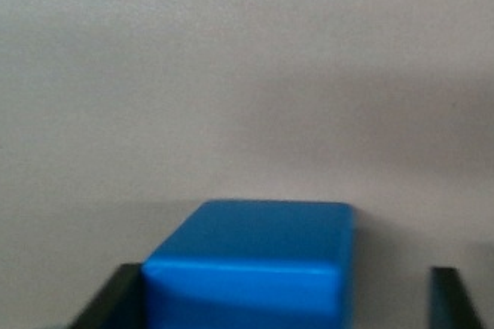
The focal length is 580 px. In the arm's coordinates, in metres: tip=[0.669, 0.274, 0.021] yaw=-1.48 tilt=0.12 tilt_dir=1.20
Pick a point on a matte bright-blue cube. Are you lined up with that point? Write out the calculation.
Matte bright-blue cube: pixel (249, 316)
Spot straight below the gripper: (294, 289)
Error right in the image ~ -0.007 m
Error up in the image ~ 0.006 m (measured parallel to the ground, though from here the point appears below the landing spot)
Image right, in the arm's axes = (cos(yaw), sin(yaw)) = (cos(-1.48), sin(-1.48)) = (0.091, -0.996)
Image up, in the arm's axes = (-sin(yaw), cos(yaw)) = (0.996, 0.091)
Move = error right * image right + error up * image up = -0.007 * (0.091, -0.996) + 0.006 * (0.996, 0.091) = (0.005, 0.008) m
New position = tip + move = (0.669, 0.274) + (0.005, 0.008) = (0.674, 0.282) m
Length of the move = sqrt(0.005**2 + 0.008**2) = 0.009 m
Lined up (within 0.02 m)? 0.009 < 0.02, so yes
